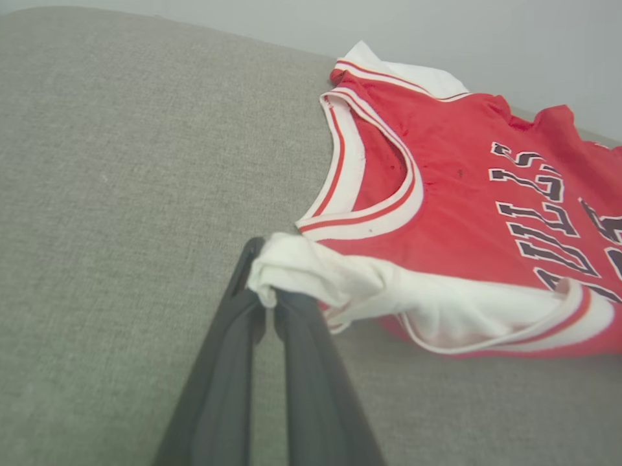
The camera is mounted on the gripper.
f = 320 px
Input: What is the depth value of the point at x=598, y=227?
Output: Somewhere near 26.3 cm.
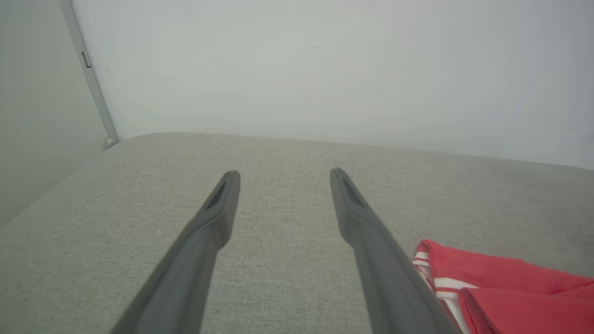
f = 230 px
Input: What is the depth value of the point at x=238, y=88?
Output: Somewhere near 59.2 cm.
